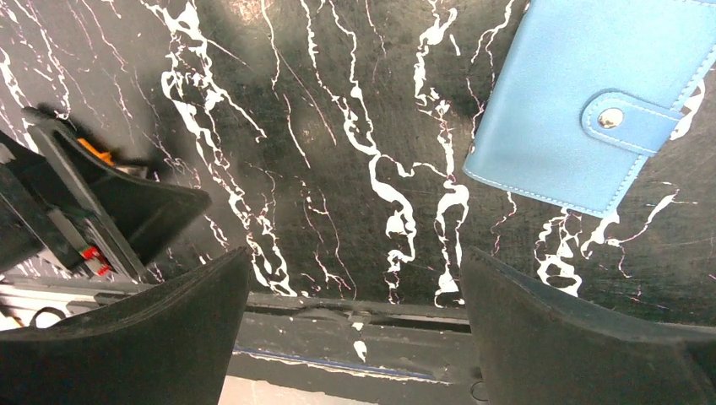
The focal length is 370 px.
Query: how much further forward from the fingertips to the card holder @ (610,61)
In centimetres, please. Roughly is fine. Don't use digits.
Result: Seven centimetres.
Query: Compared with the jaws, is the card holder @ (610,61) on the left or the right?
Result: Right.
